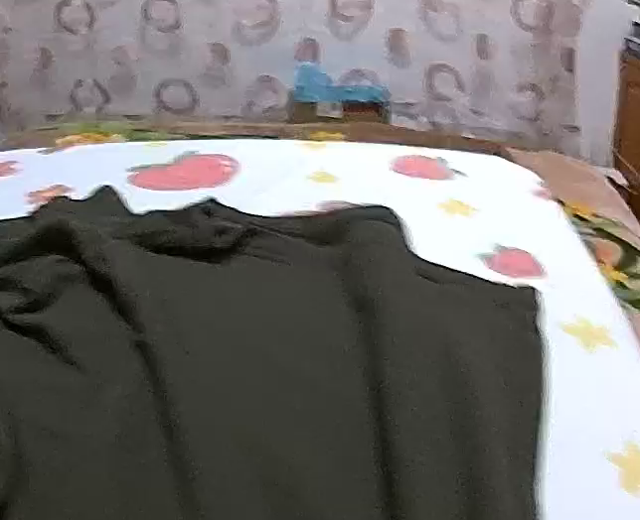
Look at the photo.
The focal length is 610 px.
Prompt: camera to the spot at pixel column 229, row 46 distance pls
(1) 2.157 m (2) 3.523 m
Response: 1

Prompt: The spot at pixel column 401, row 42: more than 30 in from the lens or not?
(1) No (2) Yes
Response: 2

